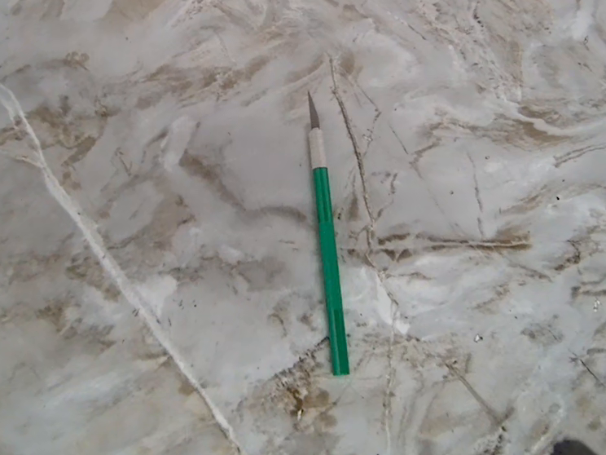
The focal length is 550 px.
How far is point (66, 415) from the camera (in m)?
0.241
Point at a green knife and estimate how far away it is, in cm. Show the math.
Position in the image: (314, 136)
Endpoints: (313, 101), (341, 375)
Apparent size = sqrt((341 - 313)^2 + (375 - 101)^2) = 275 px
Actual size: about 12.9 cm
Distance = focal length * actual size / apparent size = 550 * 12.9 / 275 = 25.8 cm
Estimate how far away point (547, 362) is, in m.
0.261
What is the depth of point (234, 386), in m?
0.249
